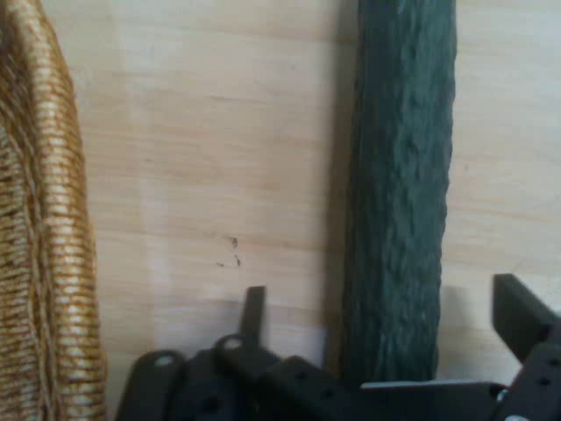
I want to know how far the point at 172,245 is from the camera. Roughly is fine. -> ~23 cm.
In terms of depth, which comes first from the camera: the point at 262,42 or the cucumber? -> The cucumber.
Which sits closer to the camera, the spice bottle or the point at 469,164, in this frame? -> The camera can't see the spice bottle from here.
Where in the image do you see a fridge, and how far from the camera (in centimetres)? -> I'd need a view that shows the fridge, and this one doesn't.
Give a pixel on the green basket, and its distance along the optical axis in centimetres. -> I can't see the green basket here.
